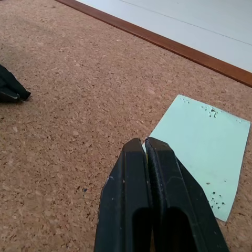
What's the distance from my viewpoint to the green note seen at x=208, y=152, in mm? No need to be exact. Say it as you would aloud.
one hundred sixteen millimetres
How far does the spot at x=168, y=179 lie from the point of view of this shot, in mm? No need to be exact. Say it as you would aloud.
sixty-seven millimetres
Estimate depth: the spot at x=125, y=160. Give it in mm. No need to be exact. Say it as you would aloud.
seventy-seven millimetres
